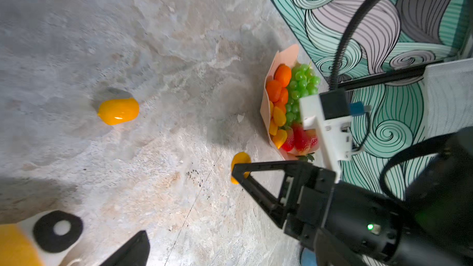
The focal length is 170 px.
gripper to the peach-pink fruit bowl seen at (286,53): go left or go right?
right
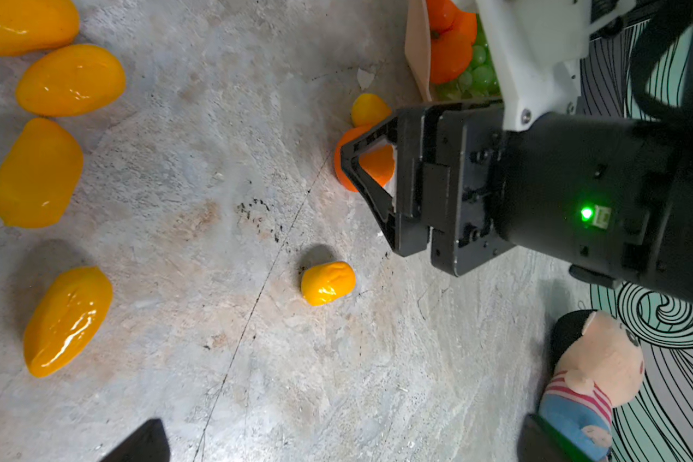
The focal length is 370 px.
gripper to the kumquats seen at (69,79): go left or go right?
left
